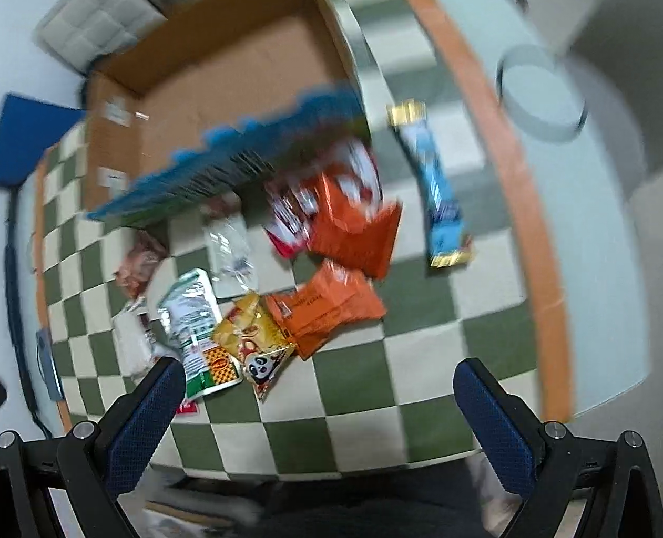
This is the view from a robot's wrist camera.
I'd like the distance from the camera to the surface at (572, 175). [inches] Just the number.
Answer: 10.4
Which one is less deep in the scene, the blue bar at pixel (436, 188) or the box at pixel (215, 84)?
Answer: blue bar
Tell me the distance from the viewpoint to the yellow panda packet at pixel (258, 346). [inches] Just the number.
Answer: 12.6
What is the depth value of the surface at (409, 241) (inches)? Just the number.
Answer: 11.8
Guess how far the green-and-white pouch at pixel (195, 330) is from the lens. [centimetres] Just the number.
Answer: 34.6
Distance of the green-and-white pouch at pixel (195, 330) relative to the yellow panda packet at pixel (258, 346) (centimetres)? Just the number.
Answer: 8.6
